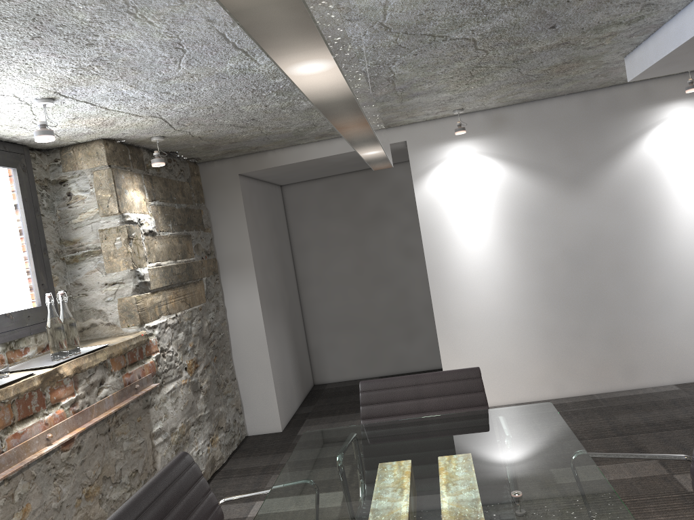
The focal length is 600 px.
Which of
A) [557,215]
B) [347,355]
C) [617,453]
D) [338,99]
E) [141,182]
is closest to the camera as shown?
[338,99]

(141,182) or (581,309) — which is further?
(581,309)

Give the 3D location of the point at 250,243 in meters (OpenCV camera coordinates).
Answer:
(-0.74, -0.13, 4.60)

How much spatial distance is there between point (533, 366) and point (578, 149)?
5.23ft

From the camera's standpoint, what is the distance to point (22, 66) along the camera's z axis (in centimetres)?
202

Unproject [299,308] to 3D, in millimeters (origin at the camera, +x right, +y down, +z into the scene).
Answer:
(-468, 475, 5888)

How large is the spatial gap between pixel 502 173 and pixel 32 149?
302 centimetres

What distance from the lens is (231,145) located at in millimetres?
4110

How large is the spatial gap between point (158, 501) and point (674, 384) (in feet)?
12.7

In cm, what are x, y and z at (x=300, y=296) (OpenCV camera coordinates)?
(-46, 37, 597)

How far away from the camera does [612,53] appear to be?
3227mm

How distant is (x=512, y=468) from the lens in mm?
1639

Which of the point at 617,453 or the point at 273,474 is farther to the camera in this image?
the point at 273,474

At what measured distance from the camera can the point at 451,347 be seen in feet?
14.6

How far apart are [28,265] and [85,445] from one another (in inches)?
40.1

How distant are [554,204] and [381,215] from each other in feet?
6.27

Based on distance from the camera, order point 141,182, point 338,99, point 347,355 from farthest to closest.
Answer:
point 347,355 > point 141,182 > point 338,99

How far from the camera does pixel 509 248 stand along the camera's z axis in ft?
14.3

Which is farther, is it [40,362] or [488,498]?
[40,362]

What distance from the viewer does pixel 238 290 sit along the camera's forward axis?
4627 mm

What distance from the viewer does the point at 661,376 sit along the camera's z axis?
4.27 m

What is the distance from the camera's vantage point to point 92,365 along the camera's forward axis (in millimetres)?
2748

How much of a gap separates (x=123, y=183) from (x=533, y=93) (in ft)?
8.73
